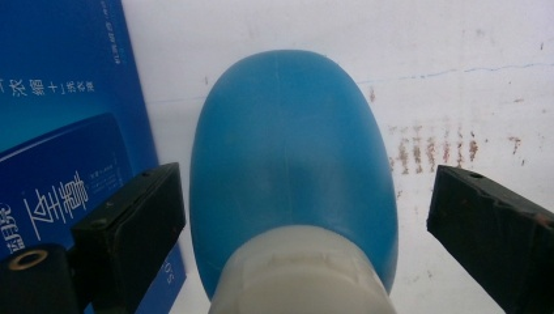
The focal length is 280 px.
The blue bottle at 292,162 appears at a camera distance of 77 mm.
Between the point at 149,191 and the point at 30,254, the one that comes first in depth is the point at 30,254.
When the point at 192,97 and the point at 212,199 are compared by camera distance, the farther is the point at 192,97.
